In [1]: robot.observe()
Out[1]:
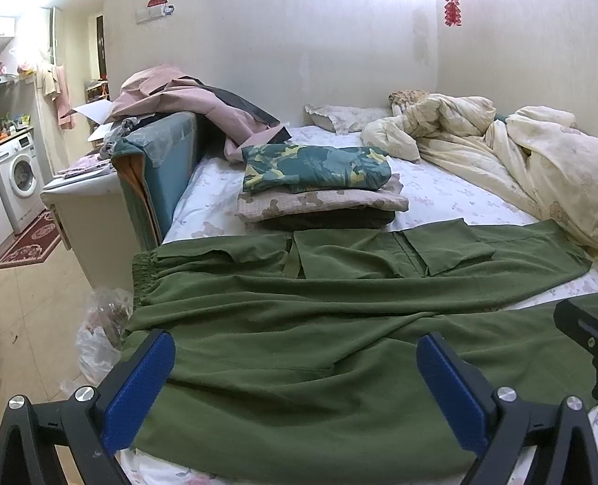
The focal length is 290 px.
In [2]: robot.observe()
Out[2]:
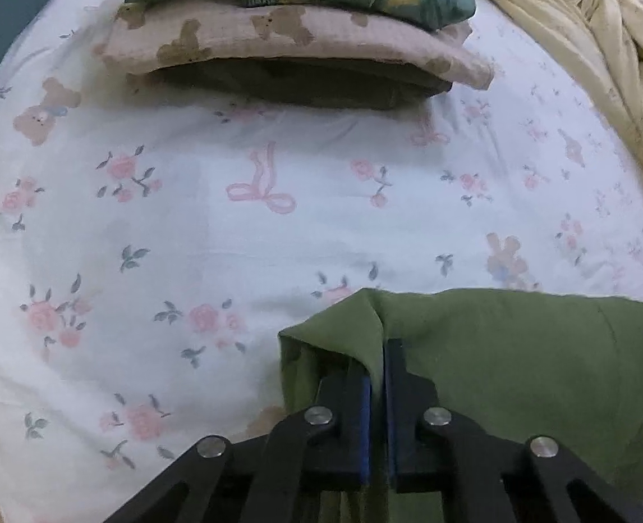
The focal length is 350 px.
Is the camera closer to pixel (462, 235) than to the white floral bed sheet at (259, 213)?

No

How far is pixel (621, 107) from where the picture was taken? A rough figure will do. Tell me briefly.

Around 429 millimetres.

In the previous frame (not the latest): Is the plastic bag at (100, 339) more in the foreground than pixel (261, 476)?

No

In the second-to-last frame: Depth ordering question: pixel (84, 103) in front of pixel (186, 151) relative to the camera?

No

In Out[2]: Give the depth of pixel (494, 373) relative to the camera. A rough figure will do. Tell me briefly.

I'd say 127 millimetres.

